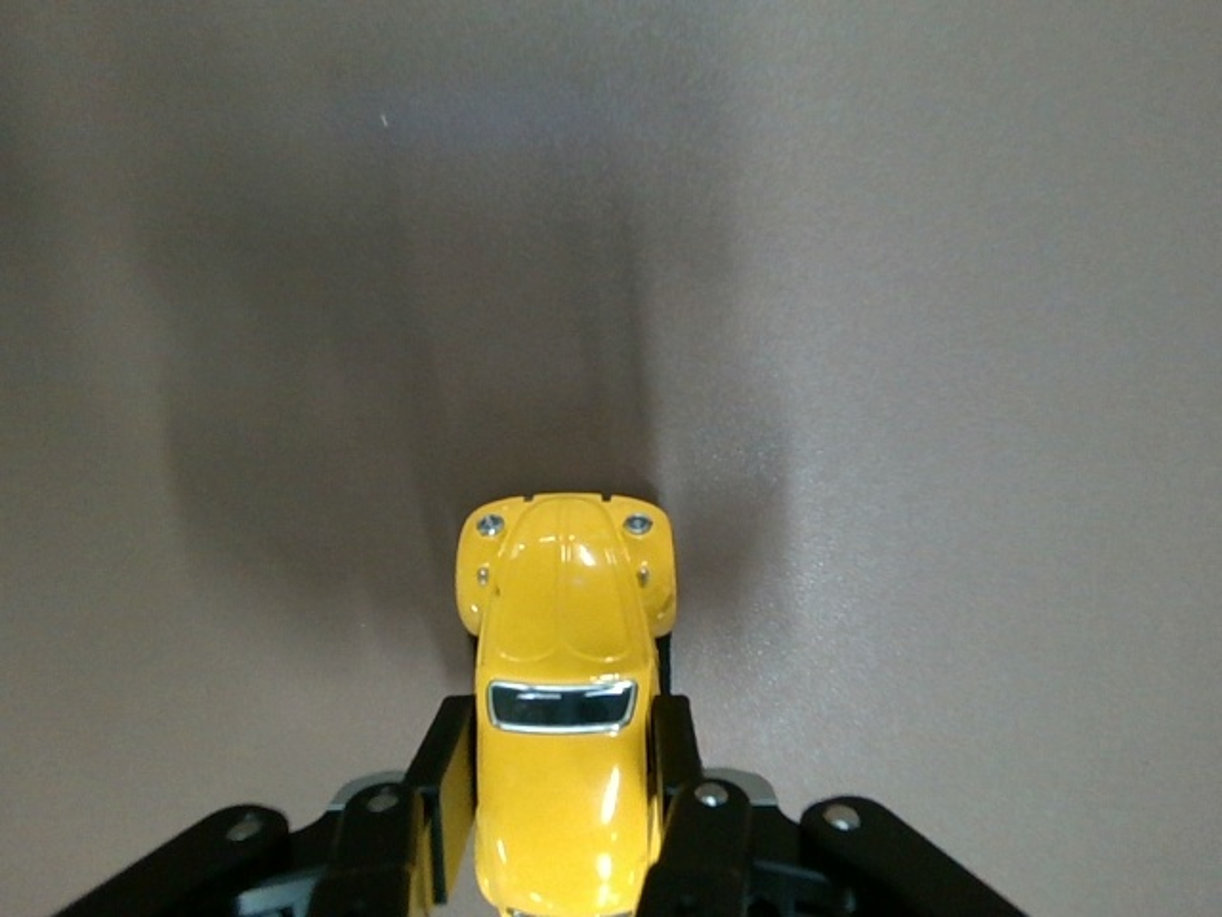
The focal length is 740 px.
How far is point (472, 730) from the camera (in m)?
0.151
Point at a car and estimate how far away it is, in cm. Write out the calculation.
Position in the image: (558, 717)
Opposite edges: (476, 704), (650, 704)
Size in the image = 650 - 476 = 174 px
Physical size ≈ 3.3 cm
Distance = focal length * physical size / size in the image = 740 * 3.3 / 174 = 14.0 cm
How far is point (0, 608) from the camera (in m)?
0.177
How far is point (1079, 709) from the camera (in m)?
0.175
